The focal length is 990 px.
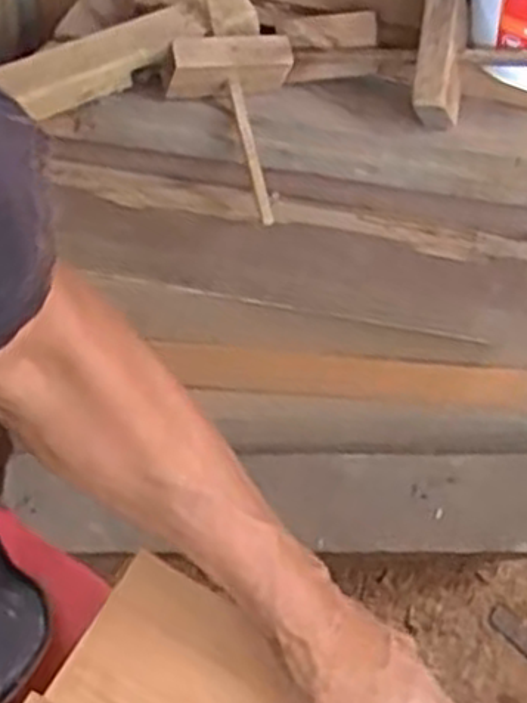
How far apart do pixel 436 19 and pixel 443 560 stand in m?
0.72

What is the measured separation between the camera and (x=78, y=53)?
105.0 cm

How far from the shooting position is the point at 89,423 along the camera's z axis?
1.651 feet

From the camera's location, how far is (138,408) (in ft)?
1.66

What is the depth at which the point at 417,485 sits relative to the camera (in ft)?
3.90

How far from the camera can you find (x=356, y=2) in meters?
1.08

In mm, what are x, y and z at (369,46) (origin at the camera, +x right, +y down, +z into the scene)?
(115, -331, 1044)

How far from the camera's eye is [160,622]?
643 mm

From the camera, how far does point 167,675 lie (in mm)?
633

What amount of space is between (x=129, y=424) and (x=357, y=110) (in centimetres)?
64.0

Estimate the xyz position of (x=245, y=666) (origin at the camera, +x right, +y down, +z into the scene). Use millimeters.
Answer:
(-10, 190, 631)

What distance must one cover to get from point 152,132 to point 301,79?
17.4cm

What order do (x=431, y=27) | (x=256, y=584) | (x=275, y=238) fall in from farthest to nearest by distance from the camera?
1. (x=275, y=238)
2. (x=431, y=27)
3. (x=256, y=584)

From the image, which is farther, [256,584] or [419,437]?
[419,437]

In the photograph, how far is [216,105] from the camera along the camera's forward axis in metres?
1.04

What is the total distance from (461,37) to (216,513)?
65.2 centimetres

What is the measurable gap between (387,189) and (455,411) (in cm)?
31.8

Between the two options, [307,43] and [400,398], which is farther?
[400,398]

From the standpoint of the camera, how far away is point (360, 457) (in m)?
1.20

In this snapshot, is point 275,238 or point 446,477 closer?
point 275,238

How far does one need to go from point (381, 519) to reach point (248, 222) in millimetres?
392

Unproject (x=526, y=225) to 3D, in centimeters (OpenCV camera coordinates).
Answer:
(27.5, -13.2, 101.5)

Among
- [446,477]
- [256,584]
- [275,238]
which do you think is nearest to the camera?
[256,584]
